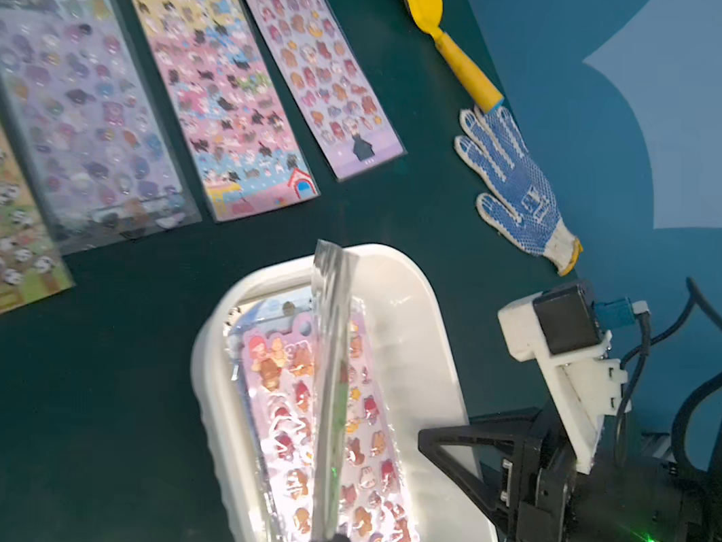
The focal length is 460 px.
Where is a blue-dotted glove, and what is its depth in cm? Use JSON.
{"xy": [519, 211], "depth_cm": 54.4}
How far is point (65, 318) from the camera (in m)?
0.279
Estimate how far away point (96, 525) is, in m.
0.264
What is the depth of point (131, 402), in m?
0.287
